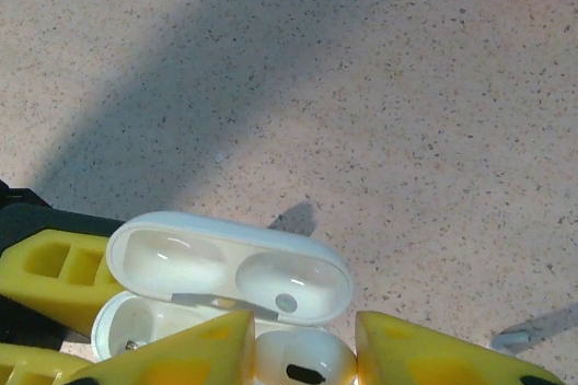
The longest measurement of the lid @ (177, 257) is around 2.3in.
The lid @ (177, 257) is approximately 0.8in in width.
